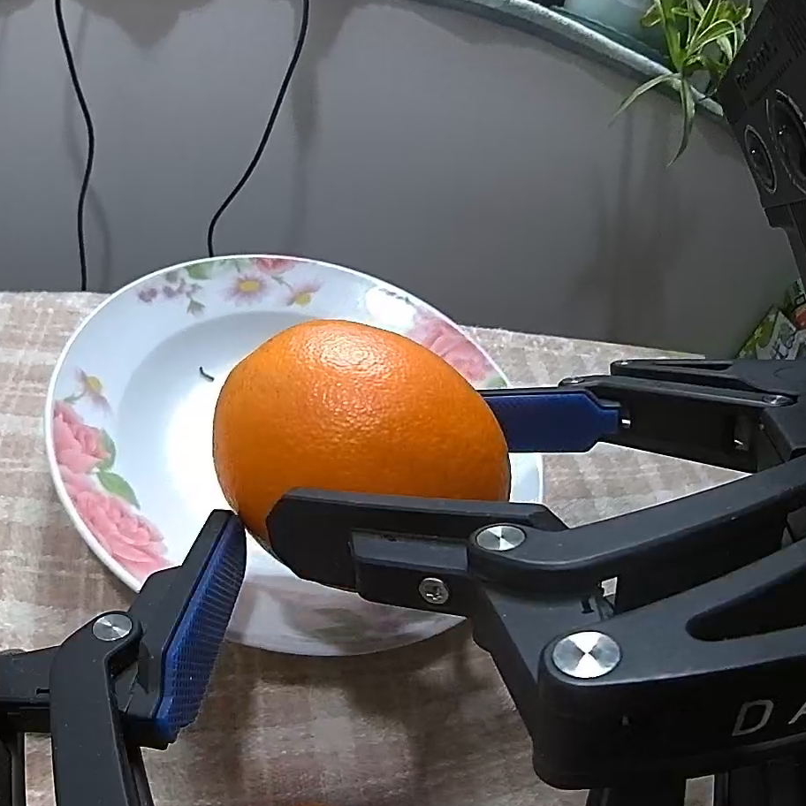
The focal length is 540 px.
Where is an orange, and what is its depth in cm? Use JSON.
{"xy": [333, 404], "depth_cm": 10.5}
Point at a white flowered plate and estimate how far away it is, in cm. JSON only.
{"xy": [137, 380], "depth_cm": 19.0}
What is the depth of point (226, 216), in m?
0.416
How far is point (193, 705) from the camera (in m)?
0.073
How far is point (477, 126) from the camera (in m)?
0.402
